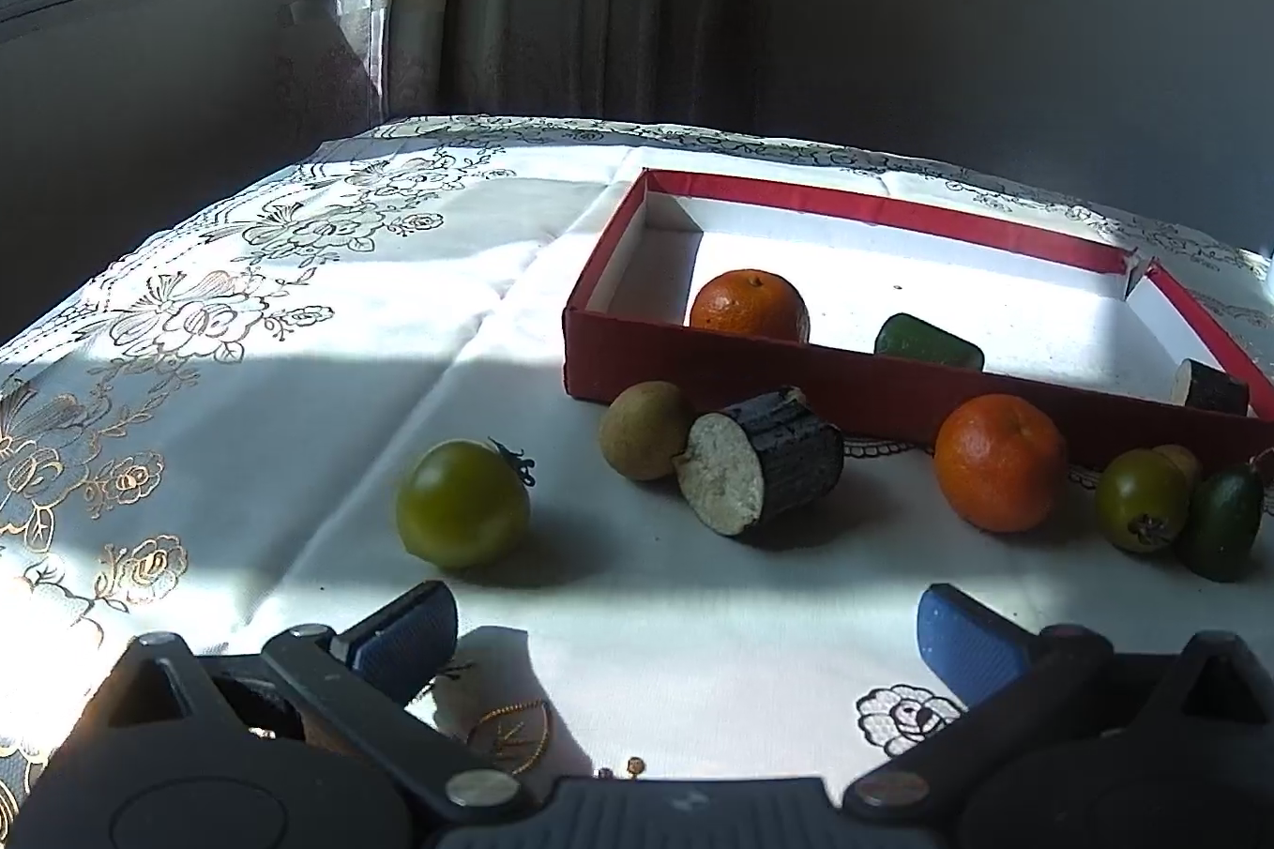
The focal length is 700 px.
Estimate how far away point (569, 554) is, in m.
0.18
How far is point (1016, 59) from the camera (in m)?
1.08
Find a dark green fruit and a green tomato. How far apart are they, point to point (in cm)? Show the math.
Dark green fruit: at (1220, 529), depth ≈ 18.1 cm
Green tomato: at (464, 504), depth ≈ 16.3 cm
Difference across the image ≈ 23.2 cm
Depth difference = 18.1 - 16.3 = 1.8 cm
Straight-line distance = √(difference across the image² + depth difference²) = √(23.2² + 1.8²) = 23.3 cm
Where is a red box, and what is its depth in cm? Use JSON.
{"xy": [1001, 275], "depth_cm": 37.9}
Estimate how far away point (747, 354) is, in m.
0.22
